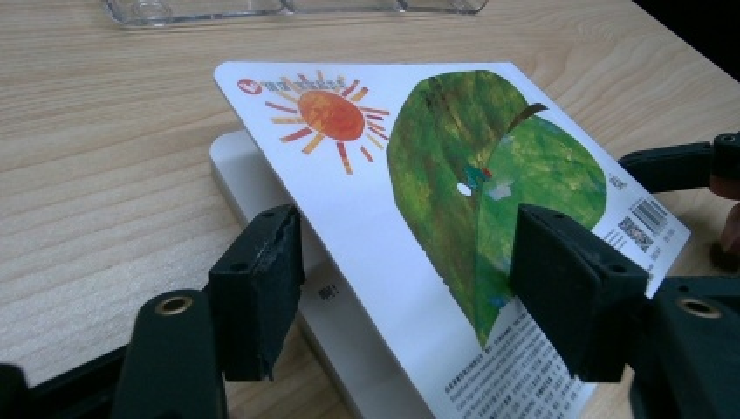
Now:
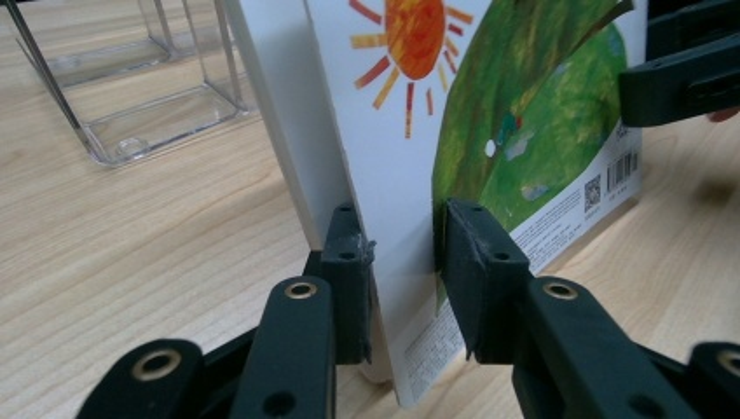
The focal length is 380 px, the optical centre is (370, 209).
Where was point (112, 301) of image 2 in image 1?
[111, 187]
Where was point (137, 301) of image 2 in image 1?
[140, 195]
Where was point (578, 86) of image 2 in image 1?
moved
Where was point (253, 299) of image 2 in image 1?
hidden
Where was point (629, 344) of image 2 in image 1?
on the gripper
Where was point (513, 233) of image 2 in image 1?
hidden
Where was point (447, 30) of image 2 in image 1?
moved
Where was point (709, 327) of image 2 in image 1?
hidden
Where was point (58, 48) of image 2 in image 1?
out of view
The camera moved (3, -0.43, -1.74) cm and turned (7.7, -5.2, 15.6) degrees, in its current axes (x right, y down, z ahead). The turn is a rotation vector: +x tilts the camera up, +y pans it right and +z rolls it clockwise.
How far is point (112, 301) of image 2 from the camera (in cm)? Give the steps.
In image 1: (111, 187)
Lens distortion: small
With the camera's turn undone = (111, 187) rotated by (-7.7, 5.2, -15.6) degrees = (166, 300)
Parallax in x = 166 - 112 = 54 px
Pixels from centre = 166 - 370 = -204 px
Depth = (focal length × move right - pixels from centre × move ahead) / parallax = (380 × 3 - (-204) × (-1.74)) / 54 = (1140 - 354.96) / 54 = 785.04 / 54 = 14.5 cm
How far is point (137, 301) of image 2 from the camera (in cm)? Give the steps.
In image 1: (140, 195)
Lens distortion: small
With the camera's turn undone = (140, 195) rotated by (-7.7, 5.2, -15.6) degrees = (193, 301)
Parallax in x = 193 - 137 = 56 px
Pixels from centre = 193 - 370 = -177 px
Depth = (focal length × move right - pixels from centre × move ahead) / parallax = (380 × 3 - (-177) × (-1.74)) / 56 = (1140 - 307.98) / 56 = 832.02 / 56 = 14.9 cm
